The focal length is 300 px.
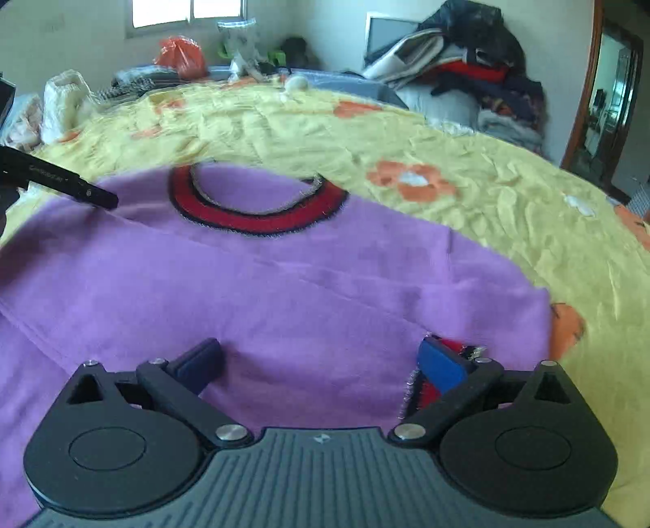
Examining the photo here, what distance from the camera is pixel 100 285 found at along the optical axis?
0.575 ft

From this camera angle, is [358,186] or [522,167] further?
[522,167]

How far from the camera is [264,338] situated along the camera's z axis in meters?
0.16

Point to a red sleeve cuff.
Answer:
(428, 388)

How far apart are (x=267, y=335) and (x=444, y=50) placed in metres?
1.97

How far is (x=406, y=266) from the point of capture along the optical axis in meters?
0.20

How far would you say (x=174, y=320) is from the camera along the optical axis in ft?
0.53

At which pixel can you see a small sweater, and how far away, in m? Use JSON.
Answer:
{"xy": [284, 292], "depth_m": 0.180}

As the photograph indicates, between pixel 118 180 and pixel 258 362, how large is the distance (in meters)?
0.27

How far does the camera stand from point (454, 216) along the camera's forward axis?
264 millimetres

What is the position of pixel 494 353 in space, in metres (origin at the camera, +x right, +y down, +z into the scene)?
(0.097, 0.045, 0.149)

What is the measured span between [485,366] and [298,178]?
0.24m

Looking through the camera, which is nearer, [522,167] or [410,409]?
[410,409]

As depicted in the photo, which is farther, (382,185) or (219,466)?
(382,185)

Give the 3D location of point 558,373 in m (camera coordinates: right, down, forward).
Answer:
(0.073, 0.031, 0.070)

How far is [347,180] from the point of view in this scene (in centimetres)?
30.5

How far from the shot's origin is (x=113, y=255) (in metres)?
0.20

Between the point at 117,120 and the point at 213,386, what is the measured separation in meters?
0.69

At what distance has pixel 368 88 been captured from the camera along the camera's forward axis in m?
0.82
